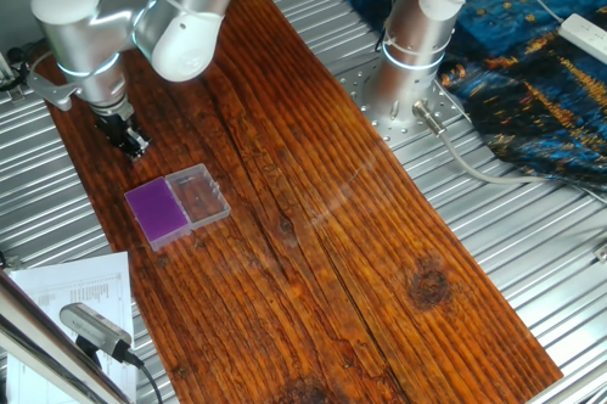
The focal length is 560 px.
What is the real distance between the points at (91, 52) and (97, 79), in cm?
6.1
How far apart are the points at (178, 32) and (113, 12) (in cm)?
10.5
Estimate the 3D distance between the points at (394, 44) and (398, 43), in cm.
1.2
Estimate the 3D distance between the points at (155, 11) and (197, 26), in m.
0.069
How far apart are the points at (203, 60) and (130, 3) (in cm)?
12.8
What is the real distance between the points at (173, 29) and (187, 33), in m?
0.020
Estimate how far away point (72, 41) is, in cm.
81.1
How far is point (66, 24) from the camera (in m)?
0.782
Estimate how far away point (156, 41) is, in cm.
78.8
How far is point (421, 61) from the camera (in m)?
1.088
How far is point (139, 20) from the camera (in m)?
0.808
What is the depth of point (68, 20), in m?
0.776
